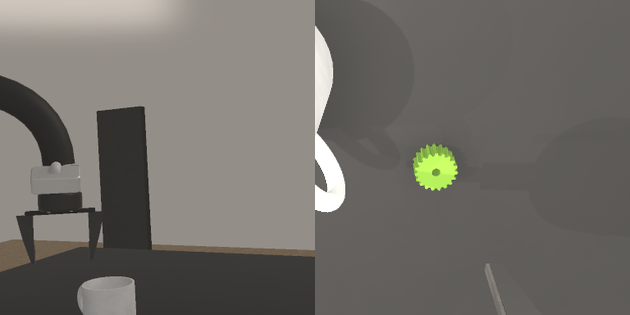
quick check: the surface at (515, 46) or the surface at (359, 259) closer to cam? surface at (515, 46)
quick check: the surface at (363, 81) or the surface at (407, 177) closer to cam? surface at (363, 81)
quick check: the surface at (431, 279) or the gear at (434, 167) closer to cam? gear at (434, 167)
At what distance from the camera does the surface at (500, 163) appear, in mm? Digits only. 269
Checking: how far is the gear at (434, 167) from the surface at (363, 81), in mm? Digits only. 67
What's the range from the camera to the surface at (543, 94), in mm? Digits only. 251
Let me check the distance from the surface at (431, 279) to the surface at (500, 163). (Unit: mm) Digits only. 109
